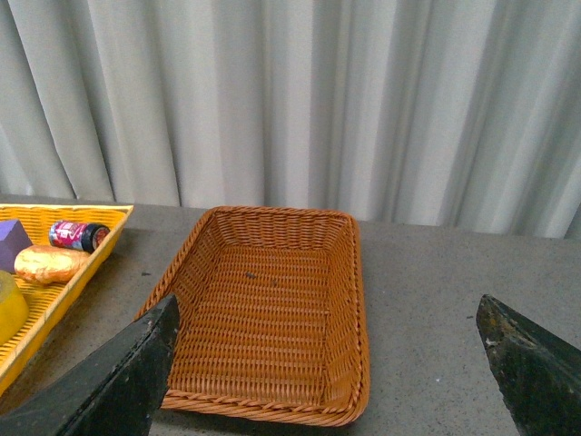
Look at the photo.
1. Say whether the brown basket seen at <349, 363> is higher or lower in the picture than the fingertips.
lower
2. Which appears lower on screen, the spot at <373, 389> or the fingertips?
the spot at <373, 389>
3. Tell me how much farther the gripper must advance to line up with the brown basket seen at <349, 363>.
around 16.1 cm
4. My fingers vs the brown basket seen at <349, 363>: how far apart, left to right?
4.9 cm to the right
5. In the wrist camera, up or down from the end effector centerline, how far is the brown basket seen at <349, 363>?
22.8 cm down
